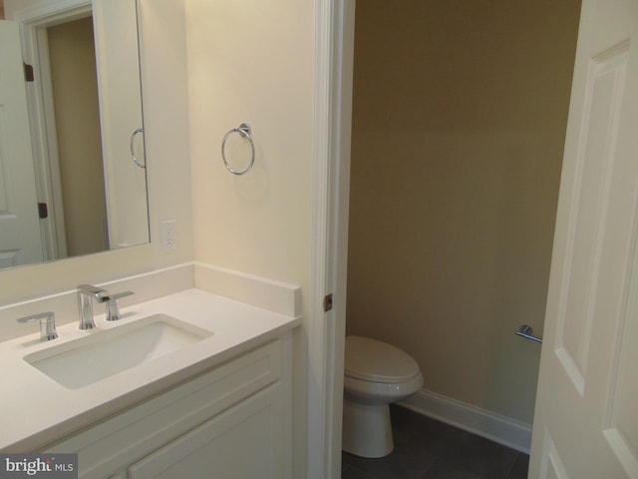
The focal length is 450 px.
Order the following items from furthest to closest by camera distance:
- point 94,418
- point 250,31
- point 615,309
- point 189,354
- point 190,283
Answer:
point 190,283 > point 250,31 > point 189,354 > point 94,418 > point 615,309

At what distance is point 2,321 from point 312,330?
0.88 metres

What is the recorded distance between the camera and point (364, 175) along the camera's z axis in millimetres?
2424

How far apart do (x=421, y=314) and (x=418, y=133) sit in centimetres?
93

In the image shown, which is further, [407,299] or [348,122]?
[407,299]

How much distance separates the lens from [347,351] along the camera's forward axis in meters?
2.15

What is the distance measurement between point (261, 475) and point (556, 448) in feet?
2.92

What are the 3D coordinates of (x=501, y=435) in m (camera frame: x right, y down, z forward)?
(0.89, 0.95, 2.17)

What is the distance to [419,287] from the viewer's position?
2.34m

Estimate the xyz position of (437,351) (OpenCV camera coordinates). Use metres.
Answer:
(0.62, 0.58, 2.34)

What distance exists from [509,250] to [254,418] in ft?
4.42

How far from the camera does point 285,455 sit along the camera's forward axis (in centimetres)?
150

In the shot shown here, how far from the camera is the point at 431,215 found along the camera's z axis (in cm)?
224

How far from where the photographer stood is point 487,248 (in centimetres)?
209

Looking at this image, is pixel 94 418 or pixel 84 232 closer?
pixel 94 418

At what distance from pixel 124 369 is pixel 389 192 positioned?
1518mm

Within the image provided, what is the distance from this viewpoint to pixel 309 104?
1.32m

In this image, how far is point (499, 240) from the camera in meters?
2.05

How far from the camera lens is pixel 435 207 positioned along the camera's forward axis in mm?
2217

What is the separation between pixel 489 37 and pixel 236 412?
1820 mm

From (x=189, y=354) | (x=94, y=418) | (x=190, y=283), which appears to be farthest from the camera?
(x=190, y=283)

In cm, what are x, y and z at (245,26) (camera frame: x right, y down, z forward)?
(-23, -68, 143)
